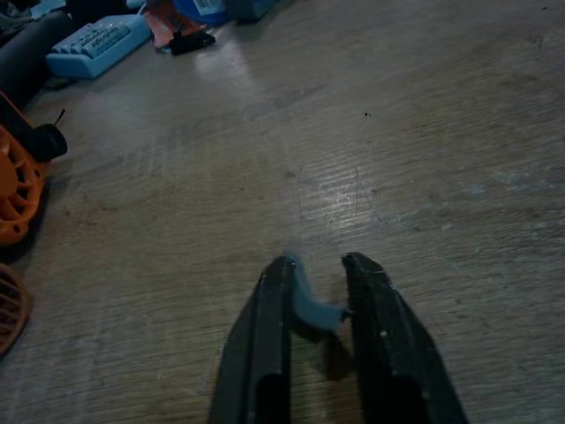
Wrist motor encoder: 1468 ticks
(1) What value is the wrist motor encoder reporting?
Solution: 1468 ticks
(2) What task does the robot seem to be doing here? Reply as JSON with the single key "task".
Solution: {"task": "picking up a small object from a wooden table"}
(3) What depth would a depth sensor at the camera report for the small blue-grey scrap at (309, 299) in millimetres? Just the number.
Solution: 106
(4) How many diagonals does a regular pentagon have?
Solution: A regular pentagon has five diagonals.
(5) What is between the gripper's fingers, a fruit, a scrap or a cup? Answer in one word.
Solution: Scrap
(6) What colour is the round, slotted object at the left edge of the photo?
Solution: The round, slotted object at the left edge is orange.
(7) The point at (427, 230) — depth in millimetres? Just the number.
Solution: 131
